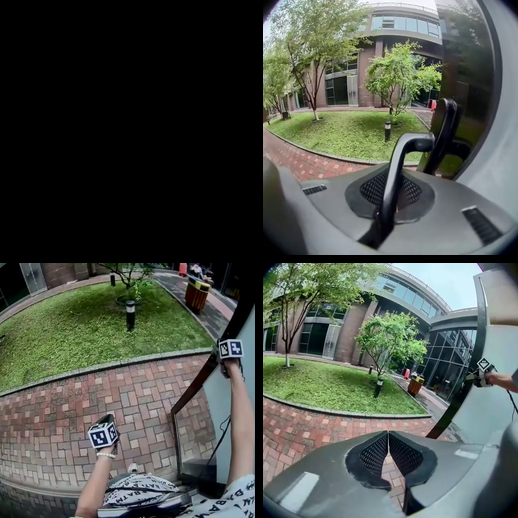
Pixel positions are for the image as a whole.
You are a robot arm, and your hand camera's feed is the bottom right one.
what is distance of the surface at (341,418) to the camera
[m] 0.999 meters
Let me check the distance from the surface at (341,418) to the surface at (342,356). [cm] 538.1 centimeters
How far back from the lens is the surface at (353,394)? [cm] 169.0 centimeters
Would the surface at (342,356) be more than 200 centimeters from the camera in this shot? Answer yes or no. yes
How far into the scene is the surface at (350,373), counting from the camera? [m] 3.067 meters
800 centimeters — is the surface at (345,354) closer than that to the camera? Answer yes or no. yes
